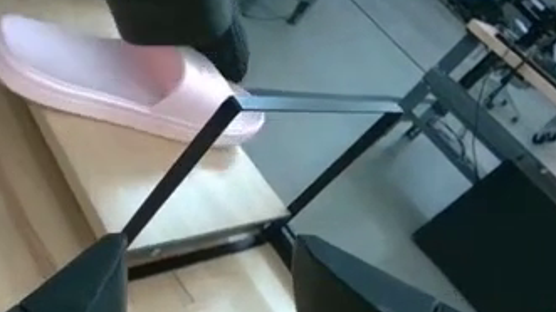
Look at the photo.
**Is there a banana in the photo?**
No, there is no banana in view.

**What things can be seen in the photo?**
A pink slide sandal, a dark object over it, a wooden board, a black frame, dark gripper fingers, a grey floor, and a desk with cables in the background.

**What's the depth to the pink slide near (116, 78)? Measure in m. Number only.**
0.43

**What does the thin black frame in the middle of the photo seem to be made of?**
It seems to be made of metal.

